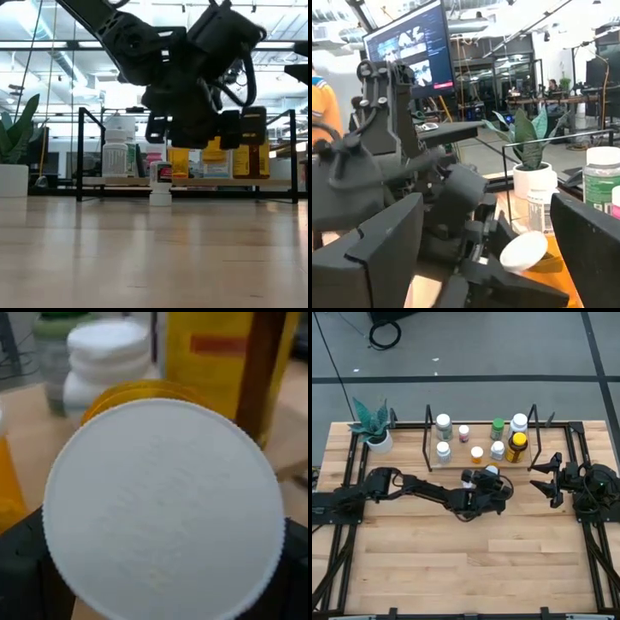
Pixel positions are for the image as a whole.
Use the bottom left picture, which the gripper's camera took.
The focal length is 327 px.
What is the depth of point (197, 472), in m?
0.062
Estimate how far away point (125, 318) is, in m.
0.240
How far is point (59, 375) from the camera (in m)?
0.233
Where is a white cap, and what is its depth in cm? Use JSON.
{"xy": [162, 508], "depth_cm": 5.9}
